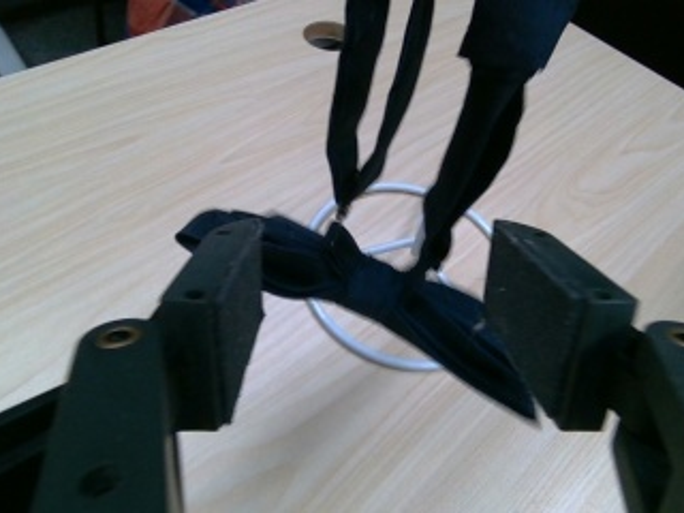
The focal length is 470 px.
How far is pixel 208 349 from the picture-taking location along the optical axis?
2.99 inches

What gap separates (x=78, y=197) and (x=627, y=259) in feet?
1.230

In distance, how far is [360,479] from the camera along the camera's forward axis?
0.226m

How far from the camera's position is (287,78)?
39.6 cm

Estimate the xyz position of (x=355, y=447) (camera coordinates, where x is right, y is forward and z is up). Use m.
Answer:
(0.007, 0.234, -0.097)

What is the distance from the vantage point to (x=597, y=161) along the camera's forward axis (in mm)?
378

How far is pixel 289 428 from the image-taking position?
23.5 cm

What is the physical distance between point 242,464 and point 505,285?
17.5 centimetres

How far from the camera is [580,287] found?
3.15 inches

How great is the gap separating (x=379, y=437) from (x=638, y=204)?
0.275 metres

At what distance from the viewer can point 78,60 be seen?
38.0 centimetres

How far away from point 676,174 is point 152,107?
1.401ft

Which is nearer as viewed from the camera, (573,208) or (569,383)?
(569,383)

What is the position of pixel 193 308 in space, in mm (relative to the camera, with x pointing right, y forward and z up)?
(-24, 74, -8)

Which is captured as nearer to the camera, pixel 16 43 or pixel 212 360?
pixel 212 360

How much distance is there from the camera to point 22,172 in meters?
0.308

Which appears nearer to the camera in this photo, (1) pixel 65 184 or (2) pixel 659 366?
(2) pixel 659 366

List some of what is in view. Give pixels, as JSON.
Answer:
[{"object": "bow tie", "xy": [362, 283]}]
